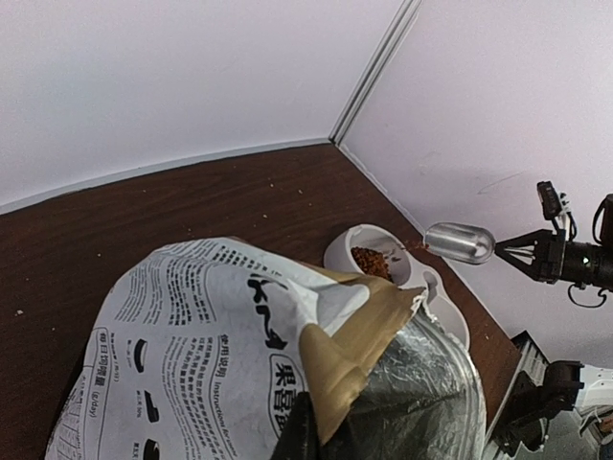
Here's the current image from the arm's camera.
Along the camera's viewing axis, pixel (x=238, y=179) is 588mm out.
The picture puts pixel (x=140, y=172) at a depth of 499mm.
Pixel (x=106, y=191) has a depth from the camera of 446mm.
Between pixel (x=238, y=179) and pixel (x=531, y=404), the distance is 689mm.
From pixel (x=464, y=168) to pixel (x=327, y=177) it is 312mm.
